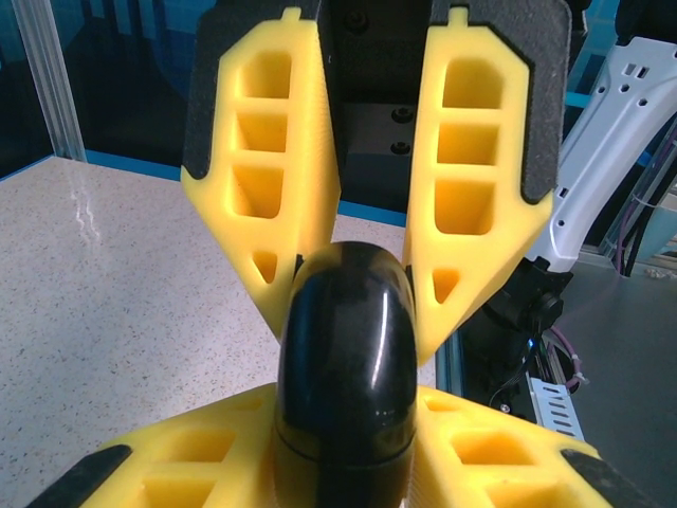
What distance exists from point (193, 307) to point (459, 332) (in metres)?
0.320

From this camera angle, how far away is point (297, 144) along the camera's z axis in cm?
7.9

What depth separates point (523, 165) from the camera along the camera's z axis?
0.073 metres

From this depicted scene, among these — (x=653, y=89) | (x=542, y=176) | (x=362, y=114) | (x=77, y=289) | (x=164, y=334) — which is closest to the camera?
(x=542, y=176)

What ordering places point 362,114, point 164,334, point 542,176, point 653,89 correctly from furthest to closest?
point 164,334 > point 653,89 > point 362,114 > point 542,176

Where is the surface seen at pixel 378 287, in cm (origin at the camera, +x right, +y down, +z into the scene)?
(0.6, 0.5, 6.2)

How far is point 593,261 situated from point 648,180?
0.491 ft

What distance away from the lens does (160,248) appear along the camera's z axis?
1.875 ft

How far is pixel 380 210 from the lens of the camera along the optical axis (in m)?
0.759

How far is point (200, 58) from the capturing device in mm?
83

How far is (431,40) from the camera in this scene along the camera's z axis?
7.7 centimetres

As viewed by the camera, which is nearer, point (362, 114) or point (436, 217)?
point (436, 217)

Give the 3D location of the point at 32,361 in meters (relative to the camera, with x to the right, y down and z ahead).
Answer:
(-0.301, 0.106, 0.400)

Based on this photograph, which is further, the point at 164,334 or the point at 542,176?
the point at 164,334

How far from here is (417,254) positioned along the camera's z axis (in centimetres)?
7.2

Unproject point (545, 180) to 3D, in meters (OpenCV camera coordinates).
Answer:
(0.036, -0.013, 0.071)

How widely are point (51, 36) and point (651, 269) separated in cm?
107.7

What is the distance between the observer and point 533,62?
7.4cm

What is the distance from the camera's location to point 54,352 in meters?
0.411

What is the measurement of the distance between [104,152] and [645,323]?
0.974 m

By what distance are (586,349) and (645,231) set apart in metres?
0.272

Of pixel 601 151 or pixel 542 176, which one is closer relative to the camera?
pixel 542 176

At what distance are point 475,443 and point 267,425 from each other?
0.112 ft
